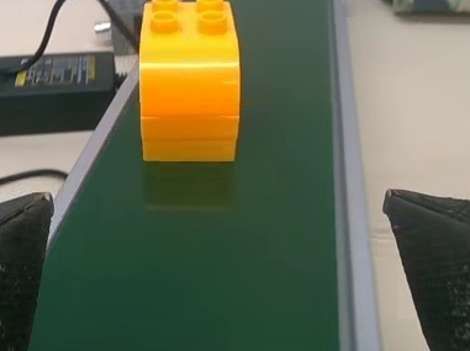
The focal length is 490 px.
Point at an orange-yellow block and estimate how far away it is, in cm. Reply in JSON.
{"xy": [189, 53], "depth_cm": 14.7}
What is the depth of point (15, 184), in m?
0.27
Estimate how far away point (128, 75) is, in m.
0.21
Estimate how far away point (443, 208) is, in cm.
8.1
